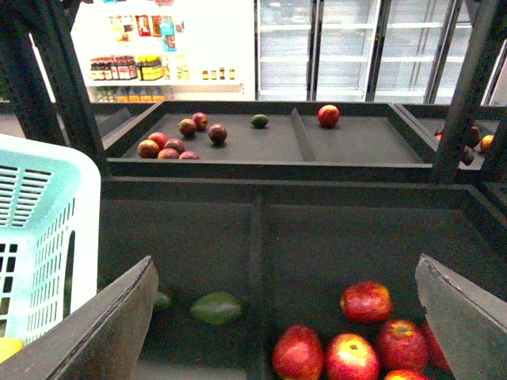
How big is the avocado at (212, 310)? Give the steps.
Actual size ≈ 8.3 cm
Opposite edges: (196, 318), (239, 300)
Size in the image = √((239 - 196)² + (318 - 300)²) = 47 px
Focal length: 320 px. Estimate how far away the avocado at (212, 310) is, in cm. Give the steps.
Depth = focal length × actual size / size in the image = 320 × 8.3 / 47 = 56.5 cm
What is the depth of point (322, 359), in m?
0.48
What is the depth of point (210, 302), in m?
0.58
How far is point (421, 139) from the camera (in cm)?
108.9
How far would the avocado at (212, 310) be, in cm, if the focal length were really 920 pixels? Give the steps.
Depth = focal length × actual size / size in the image = 920 × 8.3 / 47 = 162.5 cm
